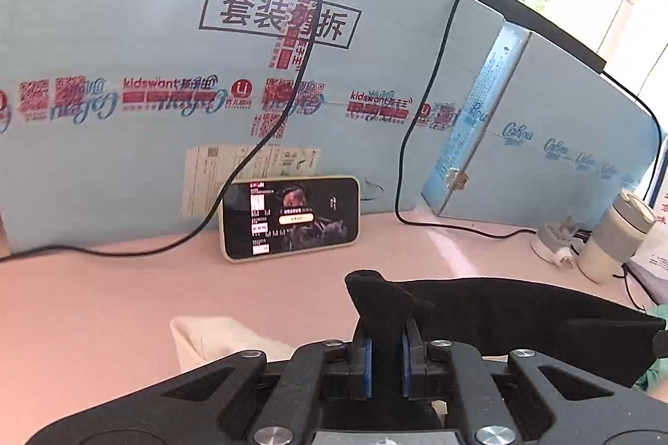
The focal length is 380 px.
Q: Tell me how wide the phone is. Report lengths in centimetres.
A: 7.2 centimetres
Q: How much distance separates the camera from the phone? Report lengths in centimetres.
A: 34.7 centimetres
